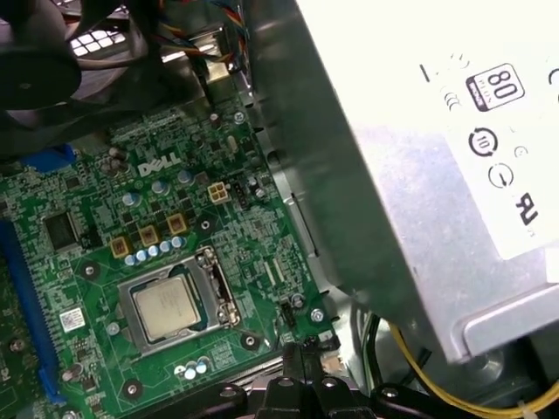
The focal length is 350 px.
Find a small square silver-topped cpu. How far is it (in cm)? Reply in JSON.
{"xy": [166, 305], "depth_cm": 20.2}
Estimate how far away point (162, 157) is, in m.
0.216
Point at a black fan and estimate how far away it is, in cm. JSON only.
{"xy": [58, 96], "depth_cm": 13.2}
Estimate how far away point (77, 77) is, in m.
0.127
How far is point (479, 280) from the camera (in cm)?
7.3
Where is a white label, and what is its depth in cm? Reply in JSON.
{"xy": [72, 320], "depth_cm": 20.6}
